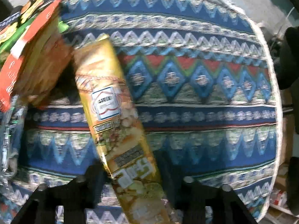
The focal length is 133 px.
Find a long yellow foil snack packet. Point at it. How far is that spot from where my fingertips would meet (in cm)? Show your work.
Where the fingertips would meet: at (135, 158), depth ≈ 12.9 cm
Long yellow foil snack packet: at (118, 120), depth ≈ 10.2 cm
Ahead = object depth − fingertip depth = 10.2 − 12.9 = -2.7 cm
Right of the fingertips ≈ -1.3 cm
Down from the fingertips ≈ -3.7 cm
Distance = √(ahead² + right² + down²) = √((-2.7)² + (-1.3)² + (-3.7)²) = 4.8 cm
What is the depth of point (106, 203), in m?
0.11
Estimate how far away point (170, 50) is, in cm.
13.3
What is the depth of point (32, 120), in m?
0.13
